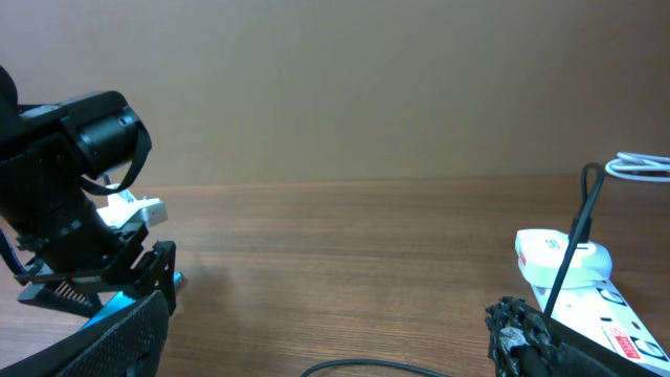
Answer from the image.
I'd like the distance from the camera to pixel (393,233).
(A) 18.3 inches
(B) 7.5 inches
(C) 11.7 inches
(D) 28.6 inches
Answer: (A)
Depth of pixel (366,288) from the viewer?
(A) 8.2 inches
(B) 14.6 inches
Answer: (B)
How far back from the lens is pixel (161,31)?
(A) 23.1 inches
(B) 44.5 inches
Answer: (A)
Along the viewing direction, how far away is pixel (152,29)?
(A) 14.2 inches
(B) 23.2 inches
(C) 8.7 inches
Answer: (B)
